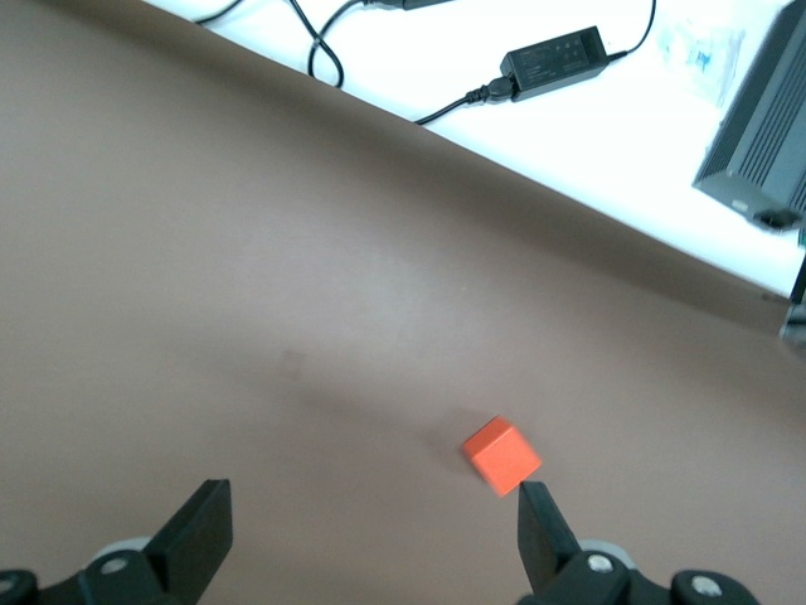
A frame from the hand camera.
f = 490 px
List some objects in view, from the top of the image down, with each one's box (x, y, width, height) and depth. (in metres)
clear plastic bag: [656, 6, 90, 101], 0.602 m
black power adapter: [500, 26, 122, 75], 0.548 m
orange cube: [462, 416, 80, 81], 0.470 m

